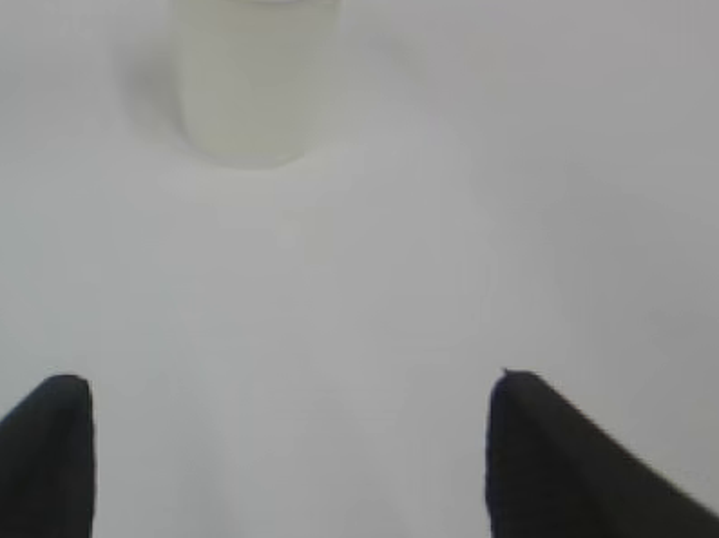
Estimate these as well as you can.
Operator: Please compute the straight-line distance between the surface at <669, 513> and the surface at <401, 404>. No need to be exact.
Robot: 18 cm.
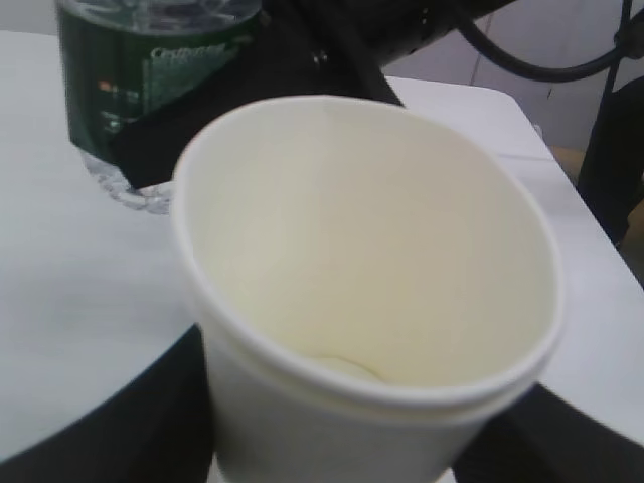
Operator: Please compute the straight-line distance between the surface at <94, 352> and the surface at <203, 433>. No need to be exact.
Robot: 12 cm.
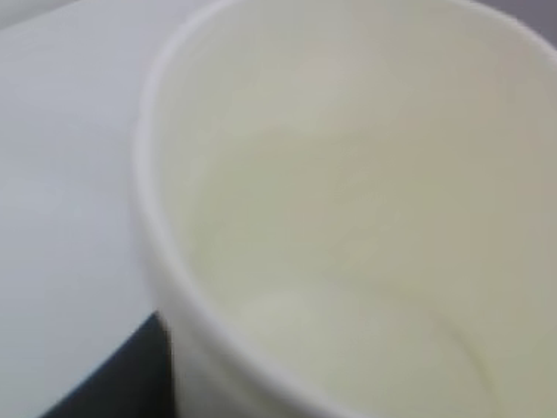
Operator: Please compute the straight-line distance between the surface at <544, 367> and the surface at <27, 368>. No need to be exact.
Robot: 20 cm.
